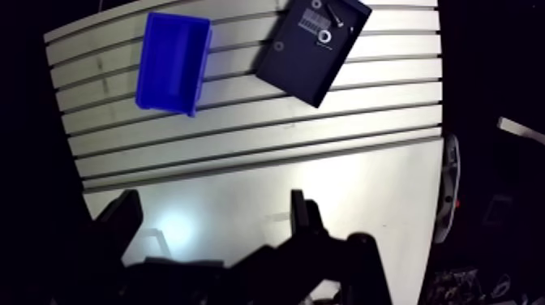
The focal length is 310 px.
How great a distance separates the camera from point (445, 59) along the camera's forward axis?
1496mm

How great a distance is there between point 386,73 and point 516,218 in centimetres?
250.2

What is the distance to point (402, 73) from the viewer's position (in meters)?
0.556

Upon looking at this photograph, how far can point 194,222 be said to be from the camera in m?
0.629

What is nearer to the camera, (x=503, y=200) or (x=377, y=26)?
(x=377, y=26)

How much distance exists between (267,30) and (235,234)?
0.413m

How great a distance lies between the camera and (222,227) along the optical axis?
63.8 centimetres

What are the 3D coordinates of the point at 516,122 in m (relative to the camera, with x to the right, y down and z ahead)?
(1.728, -0.266, 1.657)

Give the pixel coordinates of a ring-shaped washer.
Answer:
(323,36)

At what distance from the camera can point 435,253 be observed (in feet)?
6.648

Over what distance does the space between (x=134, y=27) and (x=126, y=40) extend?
0.095 ft

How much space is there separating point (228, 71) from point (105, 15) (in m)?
0.266

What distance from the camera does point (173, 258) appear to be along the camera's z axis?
2.154 feet

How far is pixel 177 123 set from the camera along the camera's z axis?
0.563m

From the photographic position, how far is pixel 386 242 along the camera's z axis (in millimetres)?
688

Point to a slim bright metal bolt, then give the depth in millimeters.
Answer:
(332,14), 495 millimeters

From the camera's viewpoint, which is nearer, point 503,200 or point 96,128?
point 96,128

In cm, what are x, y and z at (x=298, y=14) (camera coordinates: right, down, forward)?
(5.0, -25.7, 50.0)

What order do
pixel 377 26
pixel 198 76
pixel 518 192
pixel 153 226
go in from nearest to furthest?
pixel 198 76
pixel 377 26
pixel 153 226
pixel 518 192
